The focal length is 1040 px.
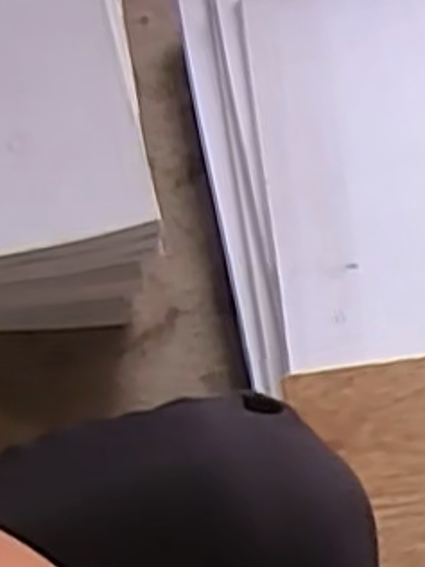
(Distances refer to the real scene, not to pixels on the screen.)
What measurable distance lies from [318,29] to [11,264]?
1.126 ft

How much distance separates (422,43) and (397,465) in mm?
366

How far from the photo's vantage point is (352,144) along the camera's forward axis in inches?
32.23

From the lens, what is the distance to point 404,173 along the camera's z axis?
795 millimetres

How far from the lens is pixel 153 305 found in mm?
828

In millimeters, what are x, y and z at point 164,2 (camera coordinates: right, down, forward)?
(-46, -268, 975)

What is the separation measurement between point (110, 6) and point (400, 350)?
379 mm

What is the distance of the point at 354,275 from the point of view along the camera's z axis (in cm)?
75.4

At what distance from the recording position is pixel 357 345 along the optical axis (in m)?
0.721

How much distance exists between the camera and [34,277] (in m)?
0.750

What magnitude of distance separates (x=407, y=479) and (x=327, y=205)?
8.96 inches

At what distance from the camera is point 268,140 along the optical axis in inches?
33.21

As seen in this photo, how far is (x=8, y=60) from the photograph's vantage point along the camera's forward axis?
82.7cm

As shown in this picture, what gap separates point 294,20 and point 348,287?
271mm

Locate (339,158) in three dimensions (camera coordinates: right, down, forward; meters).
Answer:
(0.101, -0.099, 0.816)

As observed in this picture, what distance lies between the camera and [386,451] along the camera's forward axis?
680 mm

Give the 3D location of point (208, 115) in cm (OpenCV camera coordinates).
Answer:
(-0.3, -14.3, 87.7)

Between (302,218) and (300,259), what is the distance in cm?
4.0
